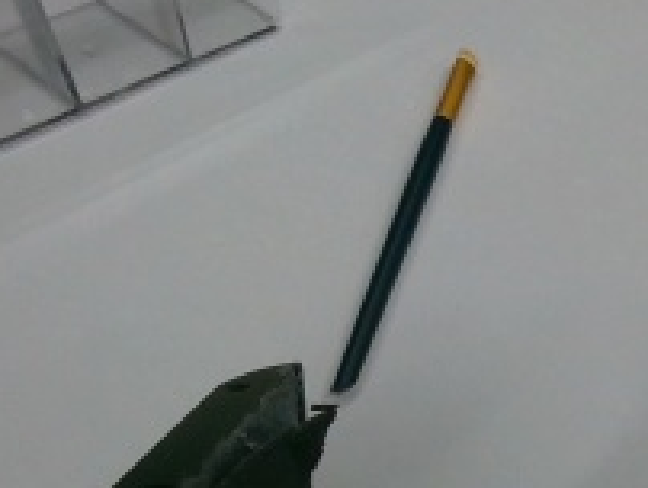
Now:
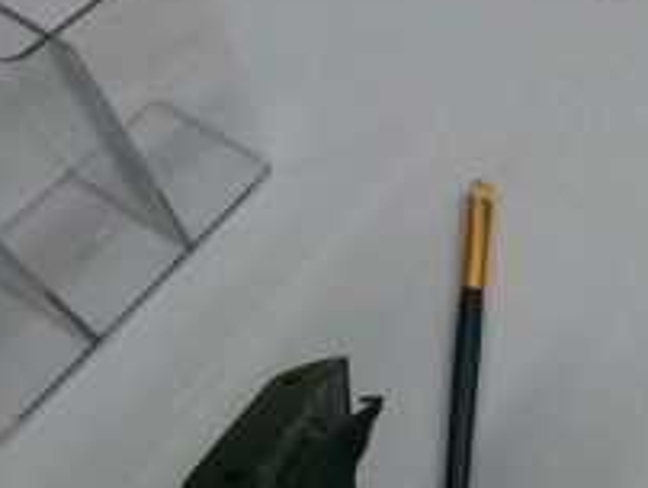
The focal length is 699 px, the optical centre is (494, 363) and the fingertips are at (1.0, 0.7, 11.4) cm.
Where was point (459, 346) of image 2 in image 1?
[421, 153]
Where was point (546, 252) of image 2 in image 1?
[520, 113]
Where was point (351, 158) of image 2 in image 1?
[355, 31]
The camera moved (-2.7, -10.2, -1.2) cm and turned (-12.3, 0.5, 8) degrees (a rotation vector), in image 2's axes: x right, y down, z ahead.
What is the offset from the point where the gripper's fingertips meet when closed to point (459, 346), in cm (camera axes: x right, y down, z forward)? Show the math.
Match in image 1: (421, 153)
Lens distortion: small
Corrected for the turn = (421, 153) rotated by (12.3, -0.5, -8) degrees = (365, -10)
Disparity in y = -10 - 346 = -356 px
Pixels from centre = -10 - 363 = -373 px
Depth = (focal length * move down - pixels from centre * move ahead) / disparity = (699 * (-10.2) - (-373) * (-1.2)) / (-356) = (-7129.8 - 447.6) / (-356) = -7577.4 / (-356) = 21.3 cm
Right of the camera = (x - centre x) * depth / focal length = (459 - 494) * 21.3 / 699 = -1.1 cm
Down from the camera = (y - centre y) * depth / focal length = (346 - 363) * 21.3 / 699 = -0.5 cm
Offset = (right, down, depth) - fingertips = (-1.1, -0.5, 21.3) - (1.0, 0.7, 11.4) = (-2.1, -1.2, 9.9) cm
Is that point where the fingertips would close? no
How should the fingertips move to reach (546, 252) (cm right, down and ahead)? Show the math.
Match in image 1: (520, 113)
Lens distortion: small
Corrected for the turn = (520, 113) rotated by (12.3, -0.5, -8) degrees = (466, -74)
Disparity in y = -74 - 252 = -326 px
Pixels from centre = -74 - 363 = -437 px
Depth = (focal length * move down - pixels from centre * move ahead) / disparity = (699 * (-10.2) - (-437) * (-1.2)) / (-326) = (-7129.8 - 524.4) / (-326) = -7654.2 / (-326) = 23.5 cm
Right of the camera = (x - centre x) * depth / focal length = (546 - 494) * 23.5 / 699 = 1.7 cm
Down from the camera = (y - centre y) * depth / focal length = (252 - 363) * 23.5 / 699 = -3.7 cm
Offset = (right, down, depth) - fingertips = (1.7, -3.7, 23.5) - (1.0, 0.7, 11.4) = (0.7, -4.4, 12.1) cm
Is that point where the fingertips would close? no
